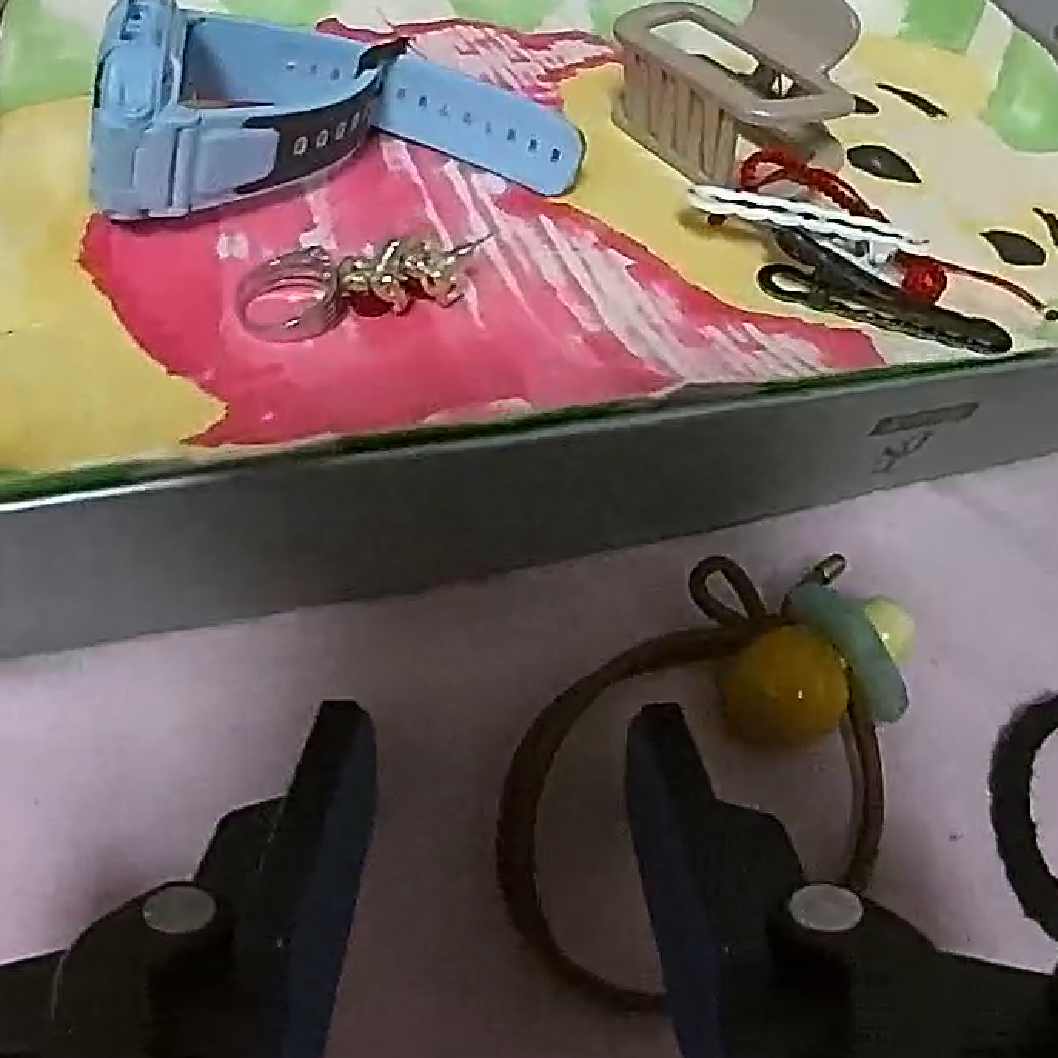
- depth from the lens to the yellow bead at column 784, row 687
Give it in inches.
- The camera sees the yellow bead at column 784, row 687 at a depth of 4.9 inches.
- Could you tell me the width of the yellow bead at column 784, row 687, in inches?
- The real-world width of the yellow bead at column 784, row 687 is close to 0.7 inches.
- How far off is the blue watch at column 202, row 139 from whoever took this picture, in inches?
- From the lens, the blue watch at column 202, row 139 is about 6.5 inches away.
